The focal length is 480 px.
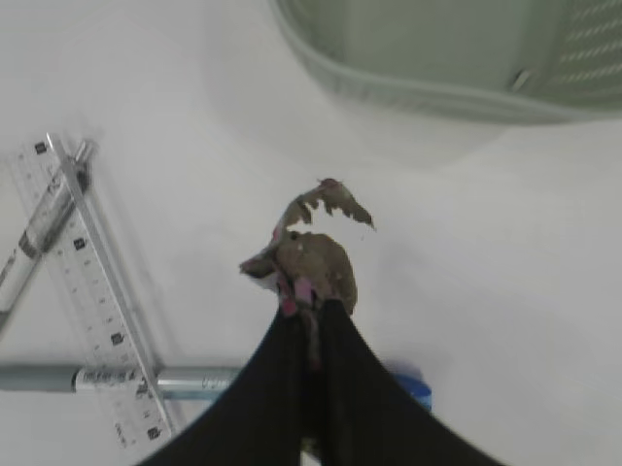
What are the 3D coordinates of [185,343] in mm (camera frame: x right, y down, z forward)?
(-67, 68, 252)

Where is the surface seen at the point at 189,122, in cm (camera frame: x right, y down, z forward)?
(-6.4, -4.8, 24.6)

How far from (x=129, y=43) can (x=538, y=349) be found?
0.264m

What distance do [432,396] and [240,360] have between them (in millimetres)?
103

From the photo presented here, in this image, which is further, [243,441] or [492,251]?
[492,251]

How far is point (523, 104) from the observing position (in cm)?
24.1

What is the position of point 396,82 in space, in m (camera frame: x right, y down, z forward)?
(0.042, -0.068, 0.243)

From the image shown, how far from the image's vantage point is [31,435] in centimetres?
25.3

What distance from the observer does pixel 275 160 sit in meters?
0.247

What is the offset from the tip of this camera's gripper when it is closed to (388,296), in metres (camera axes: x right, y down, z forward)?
(0.041, 0.017, 0.129)

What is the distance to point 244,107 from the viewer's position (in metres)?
0.246

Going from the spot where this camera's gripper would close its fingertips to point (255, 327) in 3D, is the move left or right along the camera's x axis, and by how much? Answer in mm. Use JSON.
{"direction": "left", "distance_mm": 29}

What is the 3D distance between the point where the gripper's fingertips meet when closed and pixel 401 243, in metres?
0.136

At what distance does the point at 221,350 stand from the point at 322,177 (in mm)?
106

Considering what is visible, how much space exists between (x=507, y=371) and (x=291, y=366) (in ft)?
0.667

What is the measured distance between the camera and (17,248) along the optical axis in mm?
243

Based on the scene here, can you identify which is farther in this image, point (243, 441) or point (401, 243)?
point (401, 243)

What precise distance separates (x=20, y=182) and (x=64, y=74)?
6.0 cm

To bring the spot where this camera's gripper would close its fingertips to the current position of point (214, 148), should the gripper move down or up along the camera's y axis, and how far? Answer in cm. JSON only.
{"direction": "up", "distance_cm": 6.0}

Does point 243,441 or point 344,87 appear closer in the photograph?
point 243,441

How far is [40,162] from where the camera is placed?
0.247 meters

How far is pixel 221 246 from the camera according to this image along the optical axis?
249mm

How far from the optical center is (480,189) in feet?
0.809

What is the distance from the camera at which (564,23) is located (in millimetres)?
233

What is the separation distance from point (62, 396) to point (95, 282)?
64 millimetres
